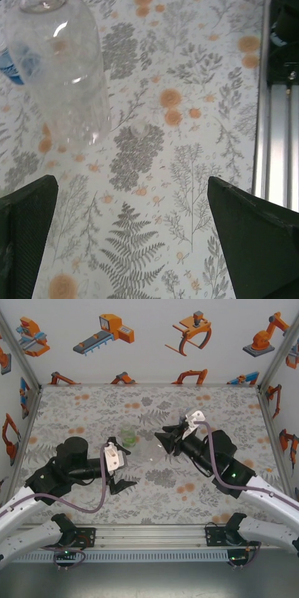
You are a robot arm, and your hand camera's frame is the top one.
Prompt: which one closer to gripper, the aluminium rail at (x=290, y=137) or the small pale cap at (x=139, y=129)? Use a full sentence.
Response: Comparing distances from the fingertips to the aluminium rail at (x=290, y=137) and to the small pale cap at (x=139, y=129), the shorter one belongs to the small pale cap.

